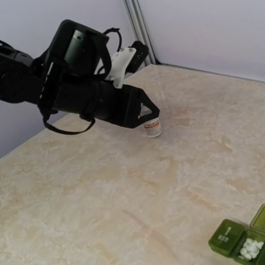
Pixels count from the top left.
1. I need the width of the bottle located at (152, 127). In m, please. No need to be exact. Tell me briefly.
A grasp on the bottle located at (152, 127) requires a jaw opening of about 0.03m.
